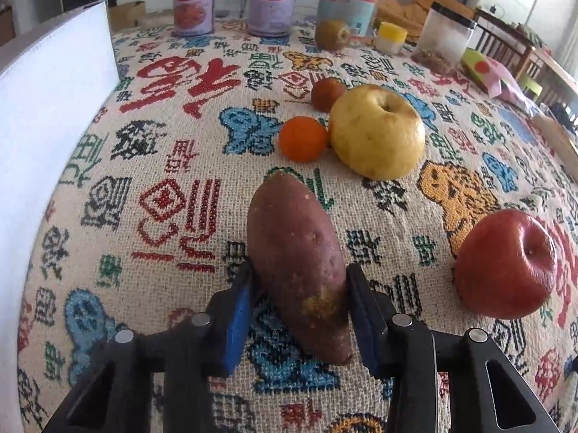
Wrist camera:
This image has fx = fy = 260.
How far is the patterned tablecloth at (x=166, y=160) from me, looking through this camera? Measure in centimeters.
approximately 16.3cm
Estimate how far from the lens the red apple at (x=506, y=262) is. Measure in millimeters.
approximately 98mm
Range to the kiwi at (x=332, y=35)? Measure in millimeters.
approximately 290mm
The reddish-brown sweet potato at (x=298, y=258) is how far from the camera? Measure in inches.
approximately 4.0in
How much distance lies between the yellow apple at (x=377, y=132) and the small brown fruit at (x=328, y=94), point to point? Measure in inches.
approximately 3.2in
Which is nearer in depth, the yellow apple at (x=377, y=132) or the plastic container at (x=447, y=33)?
the yellow apple
